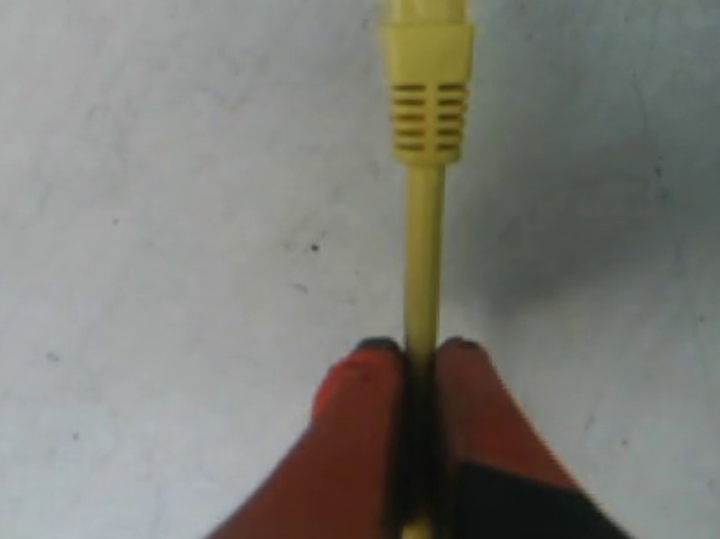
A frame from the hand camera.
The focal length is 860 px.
> Estimate the real-world distance between the surface at 480,520 and the surface at 130,361.
About 0.089 m.
> What is the depth value of the surface at 433,128?
About 0.103 m.
> Length of the straight line joining the surface at 41,331 and the surface at 480,452?
About 0.090 m.
> hey which is further back, the surface at 123,448 or the surface at 480,452
The surface at 123,448.
> Along the viewing direction, how far away is the surface at 480,520?
About 0.077 m.
> Depth reading at the surface at 130,361?
About 0.151 m.
> Please tell me the depth of the surface at 526,72 as seen from the camera.
About 0.142 m.
> What's the range from the camera to the surface at 41,331?
About 0.150 m.
